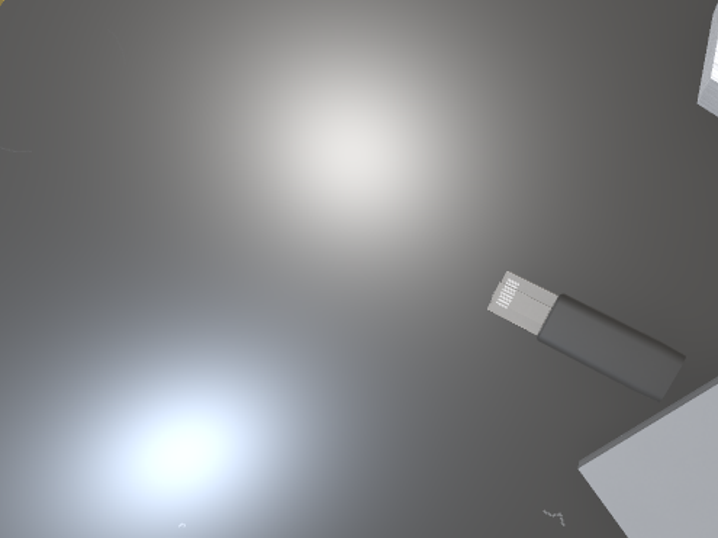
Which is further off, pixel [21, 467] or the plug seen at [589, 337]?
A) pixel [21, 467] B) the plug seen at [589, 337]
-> A
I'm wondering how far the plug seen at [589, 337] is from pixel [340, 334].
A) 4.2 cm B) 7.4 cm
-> B
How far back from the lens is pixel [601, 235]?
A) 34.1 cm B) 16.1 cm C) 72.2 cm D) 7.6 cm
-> B
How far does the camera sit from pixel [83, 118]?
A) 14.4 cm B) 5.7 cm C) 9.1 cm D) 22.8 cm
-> D
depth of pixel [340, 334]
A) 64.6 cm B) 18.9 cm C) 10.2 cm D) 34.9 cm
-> B
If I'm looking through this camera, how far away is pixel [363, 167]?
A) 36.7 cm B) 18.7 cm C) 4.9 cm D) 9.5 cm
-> B
